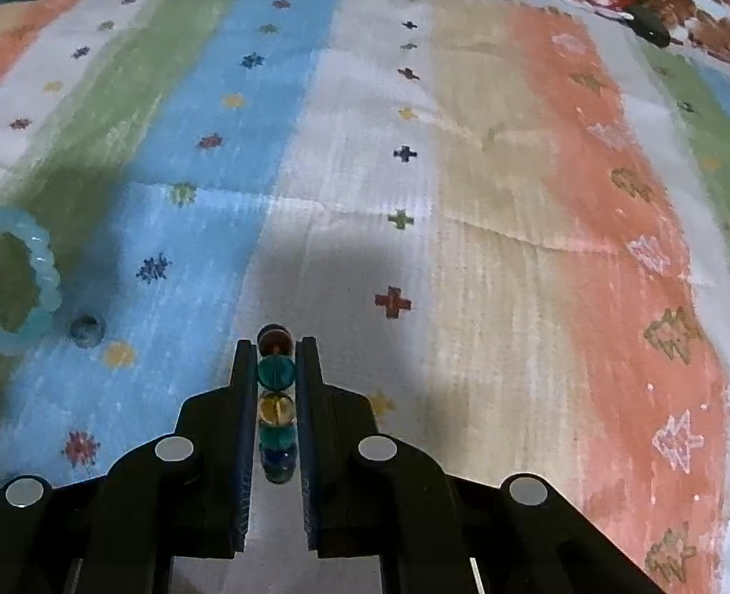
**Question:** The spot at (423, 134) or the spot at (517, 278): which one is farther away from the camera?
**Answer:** spot at (423, 134)

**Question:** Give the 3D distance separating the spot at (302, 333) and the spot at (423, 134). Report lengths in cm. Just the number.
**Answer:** 18.6

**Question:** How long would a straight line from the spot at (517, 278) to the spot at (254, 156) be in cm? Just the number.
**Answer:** 19.7

